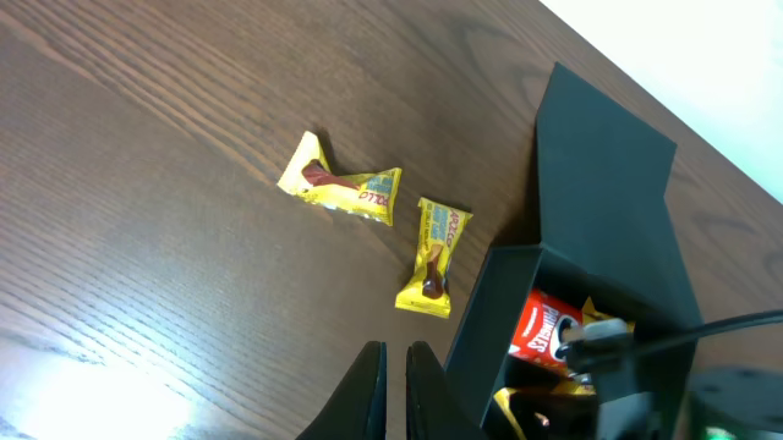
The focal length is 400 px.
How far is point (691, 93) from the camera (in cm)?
48.1
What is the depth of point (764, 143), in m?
0.495
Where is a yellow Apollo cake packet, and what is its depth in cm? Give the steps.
Location: (360, 194)
Edge pixels: (292, 160), (393, 201)
Apparent size = sqrt((393 - 292)^2 + (201 - 160)^2) = 109 px
Real size: about 9.4 cm
Depth = focal length * real size / apparent size = 400 * 9.4 / 109 = 34.5 cm
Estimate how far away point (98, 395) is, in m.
0.296
